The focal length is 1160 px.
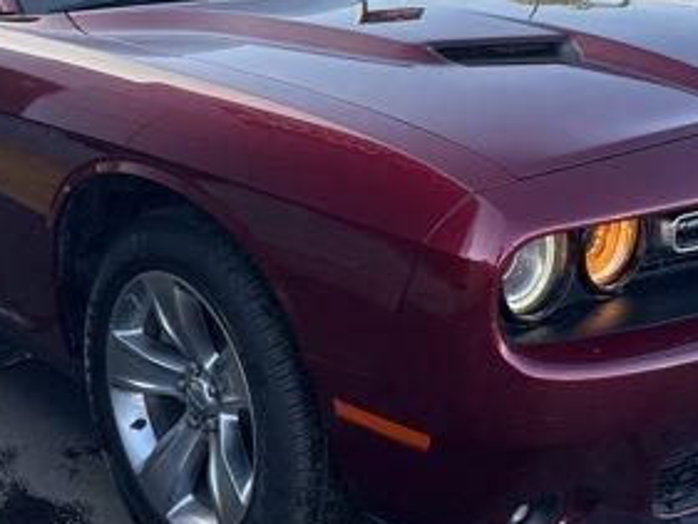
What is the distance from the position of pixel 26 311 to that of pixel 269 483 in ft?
3.16

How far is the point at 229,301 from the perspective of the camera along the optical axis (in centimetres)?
201

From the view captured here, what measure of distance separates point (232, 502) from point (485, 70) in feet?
3.09

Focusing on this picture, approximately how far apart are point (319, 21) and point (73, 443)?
1.29 meters

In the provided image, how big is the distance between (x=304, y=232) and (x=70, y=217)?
807 mm

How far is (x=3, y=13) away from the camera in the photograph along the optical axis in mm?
2711

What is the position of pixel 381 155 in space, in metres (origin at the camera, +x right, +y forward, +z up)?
(0.05, 1.77, 0.17)

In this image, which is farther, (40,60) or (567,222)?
(40,60)

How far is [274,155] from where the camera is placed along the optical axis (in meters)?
1.91

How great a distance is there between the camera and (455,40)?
2295 mm

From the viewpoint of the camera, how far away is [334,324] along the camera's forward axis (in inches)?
72.5

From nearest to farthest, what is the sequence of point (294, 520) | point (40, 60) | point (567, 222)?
point (567, 222) < point (294, 520) < point (40, 60)

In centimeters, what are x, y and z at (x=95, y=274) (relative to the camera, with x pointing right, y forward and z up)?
(-54, 248, -2)

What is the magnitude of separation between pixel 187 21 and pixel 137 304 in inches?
26.7

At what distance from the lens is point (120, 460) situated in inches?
98.7

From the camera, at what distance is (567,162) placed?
5.71 ft

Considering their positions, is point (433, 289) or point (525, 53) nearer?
point (433, 289)

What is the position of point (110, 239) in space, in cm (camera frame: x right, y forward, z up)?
(-50, 244, 5)

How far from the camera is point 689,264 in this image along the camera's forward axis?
1.89 m

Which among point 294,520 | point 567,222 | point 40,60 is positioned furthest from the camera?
point 40,60

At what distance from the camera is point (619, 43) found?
2.32 meters

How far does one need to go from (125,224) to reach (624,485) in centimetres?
111

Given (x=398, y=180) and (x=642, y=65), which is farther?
(x=642, y=65)
